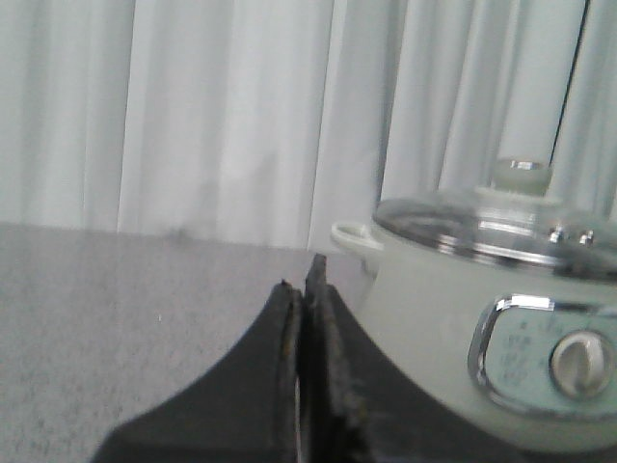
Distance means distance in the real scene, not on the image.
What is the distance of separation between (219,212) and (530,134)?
1.762ft

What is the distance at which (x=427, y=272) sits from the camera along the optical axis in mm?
337

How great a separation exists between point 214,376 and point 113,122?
750mm

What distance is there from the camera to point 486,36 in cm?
75.2

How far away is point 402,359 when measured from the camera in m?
0.352

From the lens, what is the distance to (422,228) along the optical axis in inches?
13.96

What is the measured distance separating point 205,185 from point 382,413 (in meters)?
0.747

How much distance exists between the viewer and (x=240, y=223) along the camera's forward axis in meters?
0.799

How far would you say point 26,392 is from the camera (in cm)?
34.2

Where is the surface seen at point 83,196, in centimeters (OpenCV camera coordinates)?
(-36.4, -2.2, 76.7)

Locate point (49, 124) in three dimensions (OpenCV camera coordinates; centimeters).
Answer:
(-40.2, -13.2, 73.9)

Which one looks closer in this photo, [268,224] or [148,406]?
[148,406]

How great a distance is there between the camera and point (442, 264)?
329mm

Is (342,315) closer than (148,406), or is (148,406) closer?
(342,315)

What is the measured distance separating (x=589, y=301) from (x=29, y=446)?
358 millimetres

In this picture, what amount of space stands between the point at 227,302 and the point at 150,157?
0.328 m

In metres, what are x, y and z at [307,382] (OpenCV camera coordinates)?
(0.000, 0.035, 0.097)

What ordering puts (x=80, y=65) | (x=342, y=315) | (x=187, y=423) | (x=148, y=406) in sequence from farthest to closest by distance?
(x=80, y=65), (x=148, y=406), (x=342, y=315), (x=187, y=423)

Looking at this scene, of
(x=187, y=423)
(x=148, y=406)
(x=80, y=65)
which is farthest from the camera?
(x=80, y=65)

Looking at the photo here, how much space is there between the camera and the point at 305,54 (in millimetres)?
741

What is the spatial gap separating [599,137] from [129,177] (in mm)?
786

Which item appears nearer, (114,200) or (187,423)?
(187,423)

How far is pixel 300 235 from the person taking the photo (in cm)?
80.8
